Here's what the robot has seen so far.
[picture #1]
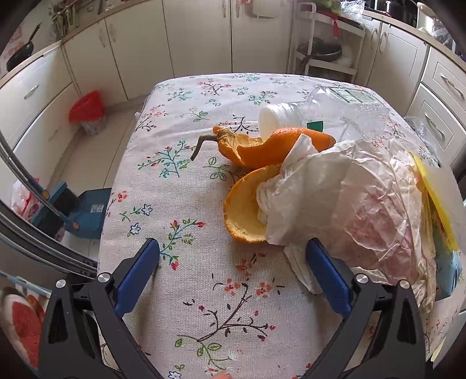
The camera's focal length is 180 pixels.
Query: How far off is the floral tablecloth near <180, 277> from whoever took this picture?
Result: 4.0 inches.
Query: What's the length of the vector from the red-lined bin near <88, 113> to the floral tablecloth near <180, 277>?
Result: 47.6 inches.
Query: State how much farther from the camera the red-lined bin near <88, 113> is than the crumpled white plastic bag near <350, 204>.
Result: 27.0 inches.
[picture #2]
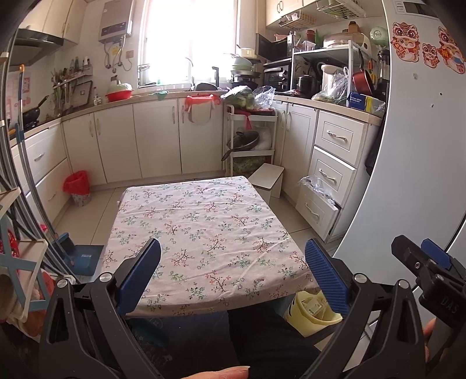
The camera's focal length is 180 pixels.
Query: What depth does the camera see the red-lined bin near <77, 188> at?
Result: 42.3 inches.
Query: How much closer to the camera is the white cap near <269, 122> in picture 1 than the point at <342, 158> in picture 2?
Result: 24.4 inches.
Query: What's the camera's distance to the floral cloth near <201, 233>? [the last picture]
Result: 18.5 inches.
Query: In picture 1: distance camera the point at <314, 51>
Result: 26.9 inches.
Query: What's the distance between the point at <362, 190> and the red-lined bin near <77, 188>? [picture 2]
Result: 77.8 inches.
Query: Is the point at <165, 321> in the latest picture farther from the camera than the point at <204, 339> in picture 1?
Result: Yes.
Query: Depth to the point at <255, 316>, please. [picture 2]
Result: 13.2 inches.
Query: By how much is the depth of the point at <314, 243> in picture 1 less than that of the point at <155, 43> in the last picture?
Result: 48.9 inches.
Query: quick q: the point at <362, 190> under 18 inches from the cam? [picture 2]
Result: No.
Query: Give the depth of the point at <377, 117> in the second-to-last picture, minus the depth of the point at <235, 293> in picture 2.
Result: -7.0 inches.
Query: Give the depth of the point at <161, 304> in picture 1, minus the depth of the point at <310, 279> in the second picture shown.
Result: -10.1 inches.
